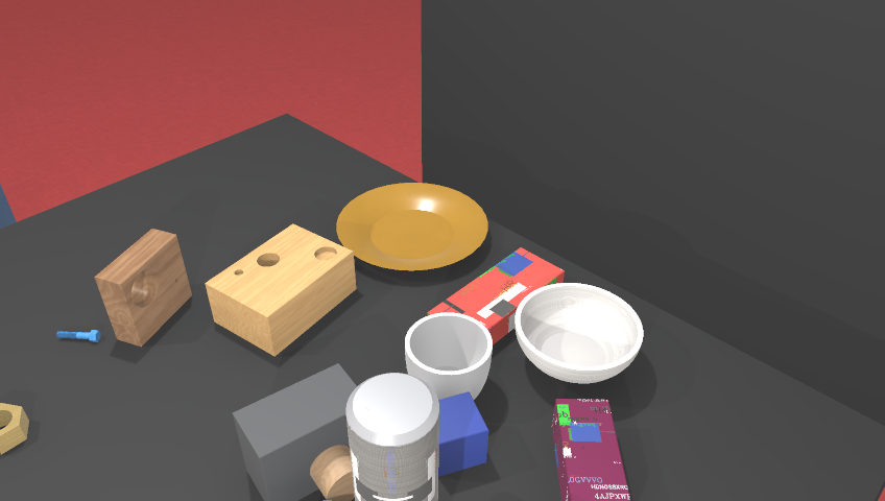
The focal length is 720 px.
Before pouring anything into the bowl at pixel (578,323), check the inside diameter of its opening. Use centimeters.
9.6
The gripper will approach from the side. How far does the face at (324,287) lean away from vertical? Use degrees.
0
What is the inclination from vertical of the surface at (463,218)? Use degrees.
67
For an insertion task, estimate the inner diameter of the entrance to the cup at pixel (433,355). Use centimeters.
6.1
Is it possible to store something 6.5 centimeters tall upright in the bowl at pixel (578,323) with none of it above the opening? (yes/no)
No.
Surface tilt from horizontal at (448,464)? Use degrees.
90
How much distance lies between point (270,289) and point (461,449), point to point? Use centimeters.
21.9
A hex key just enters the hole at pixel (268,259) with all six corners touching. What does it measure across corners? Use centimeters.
2.0
